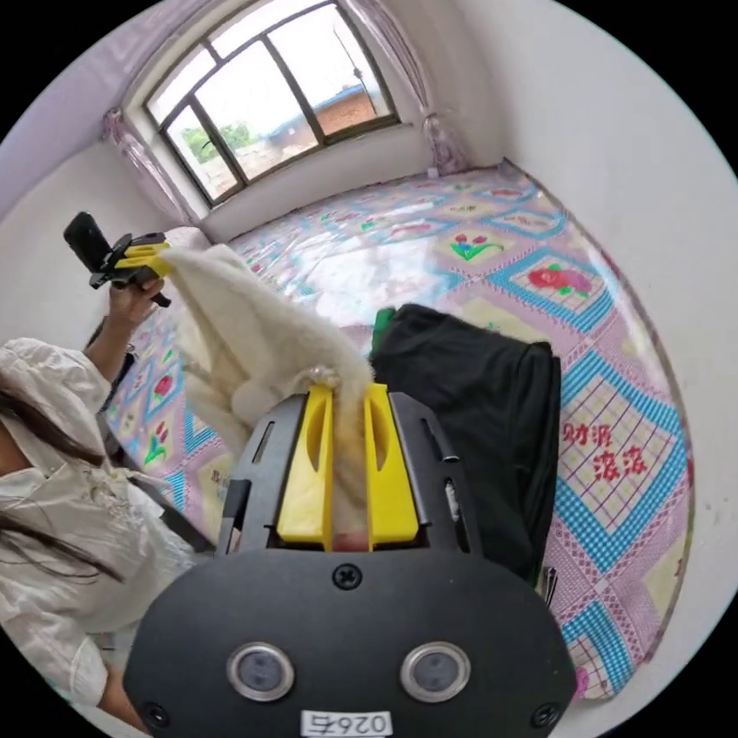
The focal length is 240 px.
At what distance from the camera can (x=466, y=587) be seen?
0.038 meters

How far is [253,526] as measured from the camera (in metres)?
0.055

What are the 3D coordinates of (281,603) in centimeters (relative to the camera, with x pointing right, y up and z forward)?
(-1.8, -4.8, 3.4)

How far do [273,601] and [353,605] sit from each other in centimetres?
1.7

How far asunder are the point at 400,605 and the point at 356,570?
0.042ft

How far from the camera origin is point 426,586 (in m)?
0.039

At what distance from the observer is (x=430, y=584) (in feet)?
0.128

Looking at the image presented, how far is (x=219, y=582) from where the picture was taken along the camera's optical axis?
0.114 ft

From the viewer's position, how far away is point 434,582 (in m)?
0.039

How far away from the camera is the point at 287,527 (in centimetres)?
5.6

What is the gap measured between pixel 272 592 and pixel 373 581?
22mm

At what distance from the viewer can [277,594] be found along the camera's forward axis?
3.5 cm

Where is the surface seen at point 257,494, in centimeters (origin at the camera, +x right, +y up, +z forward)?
(-3.4, -3.8, 6.3)

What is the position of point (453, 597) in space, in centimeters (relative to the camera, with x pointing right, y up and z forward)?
(1.9, -4.8, 3.6)

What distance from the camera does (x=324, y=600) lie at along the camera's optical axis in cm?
3.6
